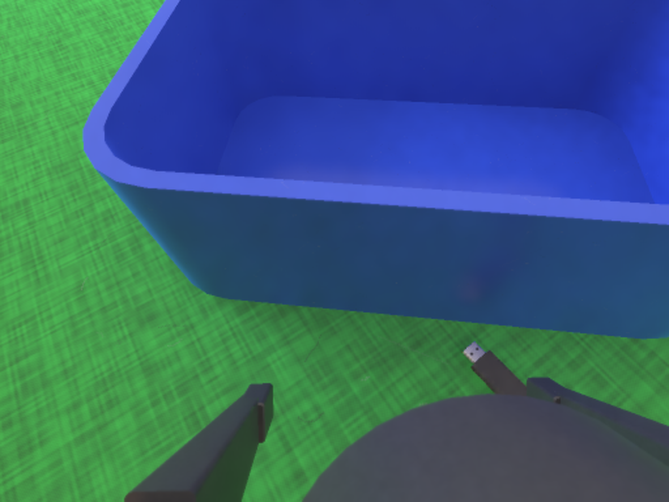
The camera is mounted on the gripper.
[INFO] the bin at column 410, row 127/the plug at column 494, row 371 closer to camera: The plug.
[INFO] less depth (the point at column 636, row 80 vs the point at column 161, row 13): The point at column 161, row 13.
[INFO] direct distance the bin at column 410, row 127–the plug at column 494, row 371: 16.1 cm.
